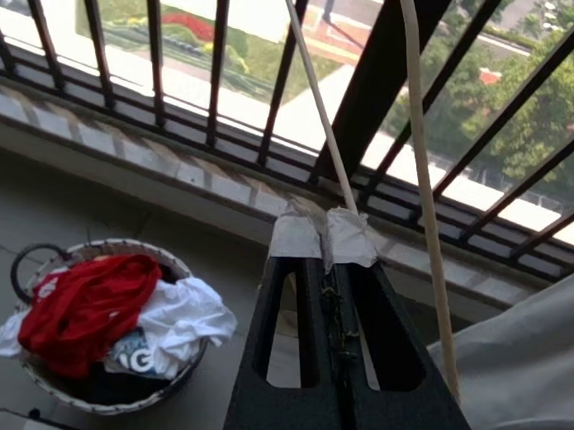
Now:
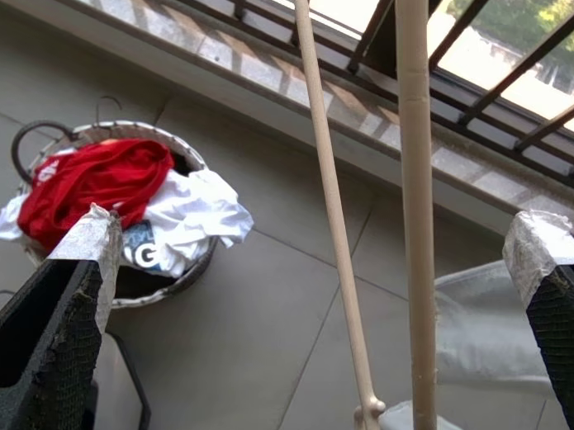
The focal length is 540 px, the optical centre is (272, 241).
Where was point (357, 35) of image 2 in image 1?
[315, 153]
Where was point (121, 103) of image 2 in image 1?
[109, 224]
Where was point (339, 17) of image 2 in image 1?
[298, 140]
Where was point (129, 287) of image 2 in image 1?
[123, 393]
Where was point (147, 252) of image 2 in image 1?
[142, 357]
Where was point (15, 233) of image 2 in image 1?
[14, 349]
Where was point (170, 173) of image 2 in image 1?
[159, 283]
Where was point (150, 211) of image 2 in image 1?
[143, 318]
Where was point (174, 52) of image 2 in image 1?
[154, 176]
